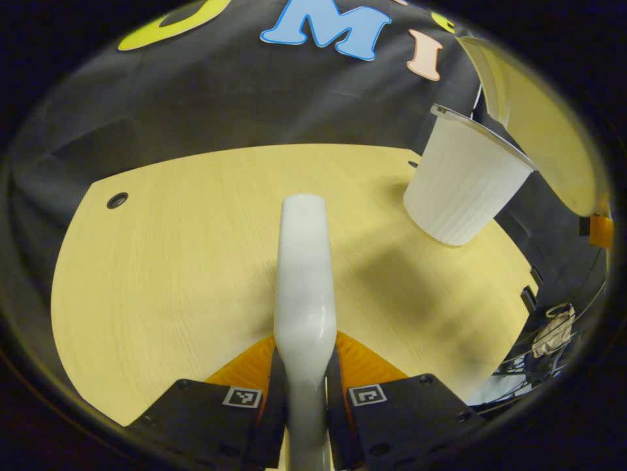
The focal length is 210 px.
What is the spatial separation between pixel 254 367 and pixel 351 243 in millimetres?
229

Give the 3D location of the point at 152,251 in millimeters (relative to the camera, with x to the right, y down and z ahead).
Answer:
(-214, 23, 218)

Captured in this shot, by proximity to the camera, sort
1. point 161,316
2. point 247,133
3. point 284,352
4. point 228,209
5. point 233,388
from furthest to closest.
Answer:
point 247,133 → point 228,209 → point 161,316 → point 284,352 → point 233,388

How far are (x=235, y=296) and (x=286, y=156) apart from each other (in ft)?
1.19

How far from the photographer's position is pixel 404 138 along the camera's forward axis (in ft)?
2.28

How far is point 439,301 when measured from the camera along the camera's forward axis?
0.25 metres

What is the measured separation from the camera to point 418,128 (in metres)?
0.67

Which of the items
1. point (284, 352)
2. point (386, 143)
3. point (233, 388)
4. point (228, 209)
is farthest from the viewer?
point (386, 143)

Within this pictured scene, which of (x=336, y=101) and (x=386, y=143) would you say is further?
(x=386, y=143)

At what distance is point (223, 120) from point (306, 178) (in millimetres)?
287

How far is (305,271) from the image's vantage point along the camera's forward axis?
12.3 cm

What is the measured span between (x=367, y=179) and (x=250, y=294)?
352 millimetres

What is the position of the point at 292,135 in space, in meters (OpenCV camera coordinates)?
(-0.054, -0.316, 0.522)

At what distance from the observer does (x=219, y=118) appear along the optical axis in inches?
15.65

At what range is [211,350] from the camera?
0.16 metres

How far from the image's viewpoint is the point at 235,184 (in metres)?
0.34

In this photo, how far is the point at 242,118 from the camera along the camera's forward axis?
42.7 cm

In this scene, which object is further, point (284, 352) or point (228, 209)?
point (228, 209)

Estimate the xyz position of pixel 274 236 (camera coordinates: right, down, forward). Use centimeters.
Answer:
(-5.2, 0.1, 27.4)

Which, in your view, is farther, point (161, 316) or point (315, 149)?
point (315, 149)

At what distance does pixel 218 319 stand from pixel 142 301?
0.10m

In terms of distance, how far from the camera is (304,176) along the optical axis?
38.7 centimetres

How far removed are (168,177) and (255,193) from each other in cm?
19.8
